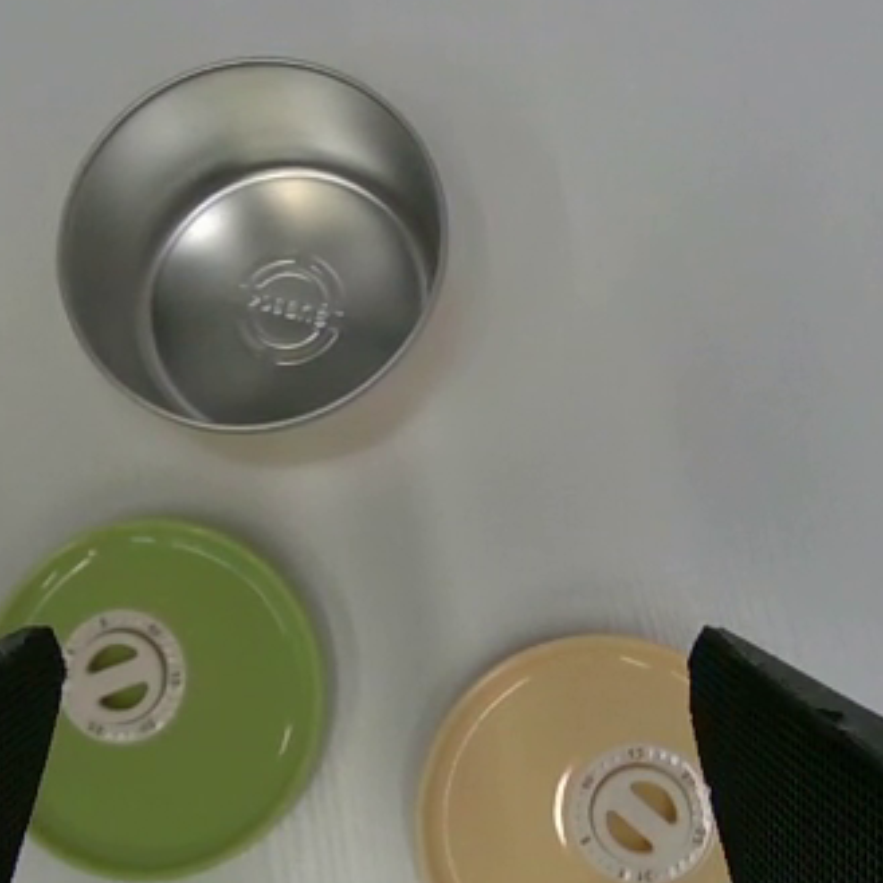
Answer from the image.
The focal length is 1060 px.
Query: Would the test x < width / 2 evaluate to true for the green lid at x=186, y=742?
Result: Yes
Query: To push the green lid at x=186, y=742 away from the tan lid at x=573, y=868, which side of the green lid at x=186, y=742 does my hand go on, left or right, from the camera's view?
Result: Right
